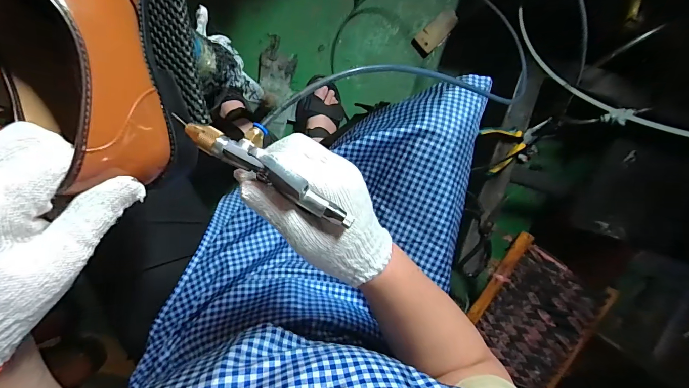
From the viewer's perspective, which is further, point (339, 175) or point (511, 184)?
point (511, 184)

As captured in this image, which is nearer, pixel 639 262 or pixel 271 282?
pixel 271 282

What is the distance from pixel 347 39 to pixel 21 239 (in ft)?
2.872

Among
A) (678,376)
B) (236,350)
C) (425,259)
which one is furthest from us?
(678,376)

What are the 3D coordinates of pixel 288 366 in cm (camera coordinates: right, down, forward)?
(-4.4, 13.5, 26.3)

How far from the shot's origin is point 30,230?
7.17 inches

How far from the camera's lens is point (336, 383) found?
0.244 m

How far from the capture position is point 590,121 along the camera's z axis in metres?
0.841

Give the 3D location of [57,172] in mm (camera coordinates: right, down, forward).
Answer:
(-154, -12, 181)

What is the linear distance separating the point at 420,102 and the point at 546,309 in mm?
561

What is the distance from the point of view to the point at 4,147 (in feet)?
0.589

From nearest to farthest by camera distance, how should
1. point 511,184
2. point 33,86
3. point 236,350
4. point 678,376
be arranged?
point 33,86, point 236,350, point 678,376, point 511,184

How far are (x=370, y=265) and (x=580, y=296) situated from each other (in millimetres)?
690

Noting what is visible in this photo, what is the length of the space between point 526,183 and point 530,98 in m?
0.311

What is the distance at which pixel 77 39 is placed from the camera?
0.184m

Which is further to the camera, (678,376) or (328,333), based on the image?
(678,376)

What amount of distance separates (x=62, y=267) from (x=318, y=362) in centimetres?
17.9

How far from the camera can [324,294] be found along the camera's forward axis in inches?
18.56

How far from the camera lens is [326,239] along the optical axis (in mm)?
247

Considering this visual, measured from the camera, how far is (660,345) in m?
0.699

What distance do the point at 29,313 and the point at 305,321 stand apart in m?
0.265

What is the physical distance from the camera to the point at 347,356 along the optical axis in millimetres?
270

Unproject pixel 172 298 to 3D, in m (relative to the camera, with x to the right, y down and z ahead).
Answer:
(-0.230, 0.139, 0.451)
